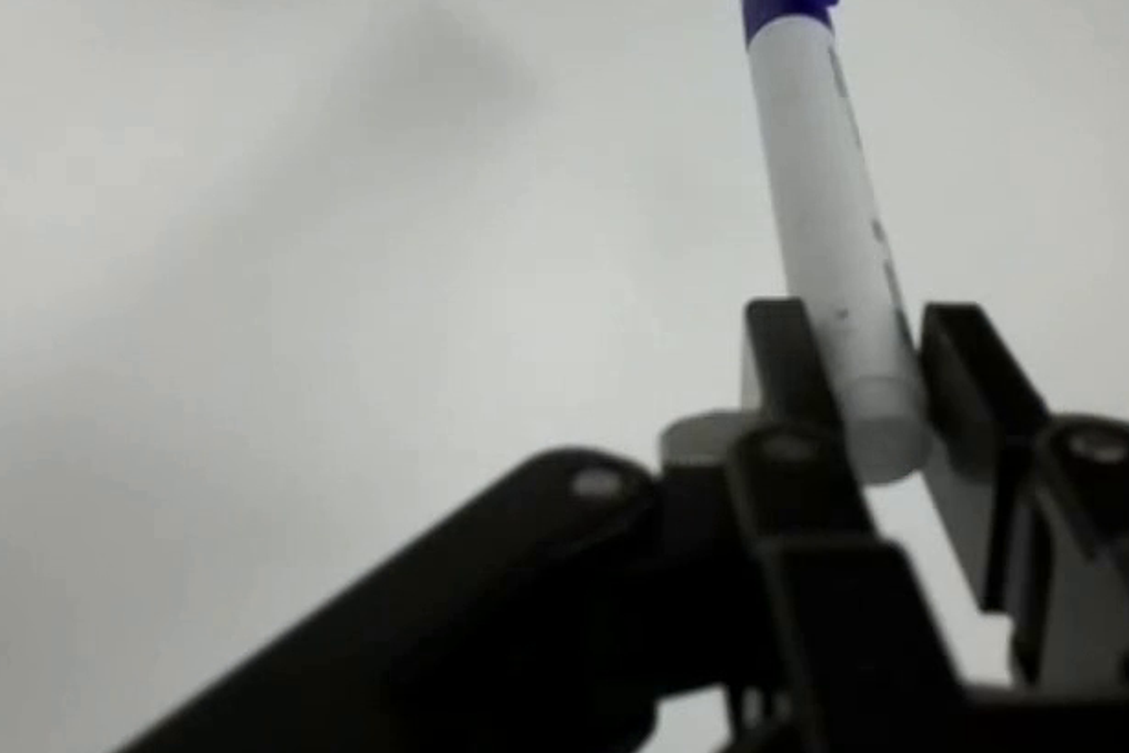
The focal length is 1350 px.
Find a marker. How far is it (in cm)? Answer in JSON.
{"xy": [827, 157], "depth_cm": 18.7}
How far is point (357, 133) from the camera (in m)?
0.280
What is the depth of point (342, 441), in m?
0.278
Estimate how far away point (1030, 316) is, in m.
0.462
